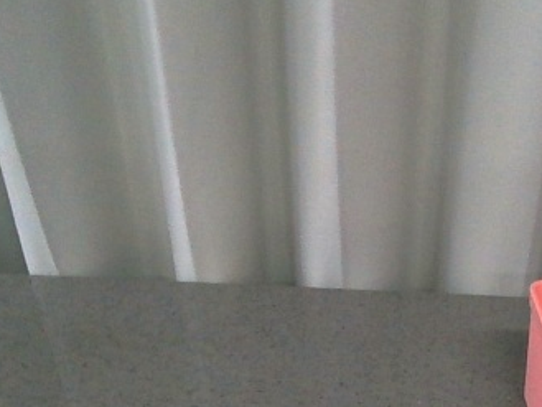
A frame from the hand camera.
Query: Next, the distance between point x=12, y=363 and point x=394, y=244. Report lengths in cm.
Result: 38.1 centimetres
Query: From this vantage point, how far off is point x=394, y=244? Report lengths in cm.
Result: 68.1 centimetres
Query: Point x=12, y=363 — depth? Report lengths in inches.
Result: 24.1 inches
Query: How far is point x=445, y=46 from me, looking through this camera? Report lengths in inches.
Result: 23.6 inches
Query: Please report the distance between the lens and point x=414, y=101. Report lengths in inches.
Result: 24.6 inches
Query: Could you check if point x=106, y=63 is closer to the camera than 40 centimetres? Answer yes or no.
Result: no
